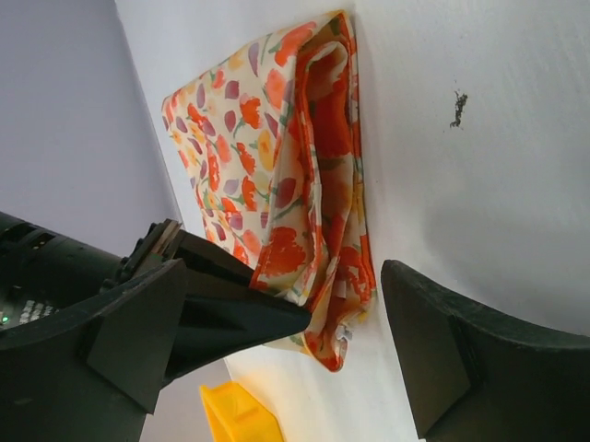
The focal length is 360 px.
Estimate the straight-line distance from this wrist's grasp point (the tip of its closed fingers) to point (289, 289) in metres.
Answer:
0.046

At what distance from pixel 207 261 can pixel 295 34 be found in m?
0.120

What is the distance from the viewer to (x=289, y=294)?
192 millimetres

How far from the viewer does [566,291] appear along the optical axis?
11.0 centimetres

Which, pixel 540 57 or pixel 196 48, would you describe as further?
pixel 196 48

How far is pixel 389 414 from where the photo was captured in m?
0.220

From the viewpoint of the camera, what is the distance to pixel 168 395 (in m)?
0.661

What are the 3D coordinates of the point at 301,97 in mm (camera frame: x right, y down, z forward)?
(2, -58, 162)

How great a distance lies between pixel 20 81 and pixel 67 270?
0.671 meters

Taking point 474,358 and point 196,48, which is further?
point 196,48

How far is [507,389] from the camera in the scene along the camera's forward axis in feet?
0.202

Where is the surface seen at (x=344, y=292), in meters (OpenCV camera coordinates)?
(0.027, 0.038, 0.209)

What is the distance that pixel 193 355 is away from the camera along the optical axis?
19.5 cm

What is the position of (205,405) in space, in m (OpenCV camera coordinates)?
(-0.164, 0.318, 0.634)

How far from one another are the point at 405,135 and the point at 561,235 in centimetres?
6.9

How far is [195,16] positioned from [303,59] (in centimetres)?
23.7

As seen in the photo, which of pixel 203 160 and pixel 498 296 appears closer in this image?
pixel 498 296

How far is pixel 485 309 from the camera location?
0.089 metres

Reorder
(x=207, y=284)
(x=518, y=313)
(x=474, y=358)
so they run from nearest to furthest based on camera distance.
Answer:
(x=474, y=358)
(x=518, y=313)
(x=207, y=284)

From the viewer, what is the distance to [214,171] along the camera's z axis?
0.353 m

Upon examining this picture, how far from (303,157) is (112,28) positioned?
2.555 feet

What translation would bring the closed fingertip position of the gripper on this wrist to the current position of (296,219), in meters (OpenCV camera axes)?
(0.005, -0.019, 0.031)

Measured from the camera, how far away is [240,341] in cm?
19.1

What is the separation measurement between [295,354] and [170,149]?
430mm

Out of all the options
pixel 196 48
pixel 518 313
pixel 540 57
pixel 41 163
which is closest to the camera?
pixel 540 57

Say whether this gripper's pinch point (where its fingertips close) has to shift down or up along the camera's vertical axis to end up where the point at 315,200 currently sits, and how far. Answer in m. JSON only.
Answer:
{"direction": "up", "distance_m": 0.029}

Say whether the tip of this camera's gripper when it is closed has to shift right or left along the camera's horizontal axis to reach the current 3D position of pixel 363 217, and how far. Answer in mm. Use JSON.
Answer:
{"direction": "right", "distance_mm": 40}
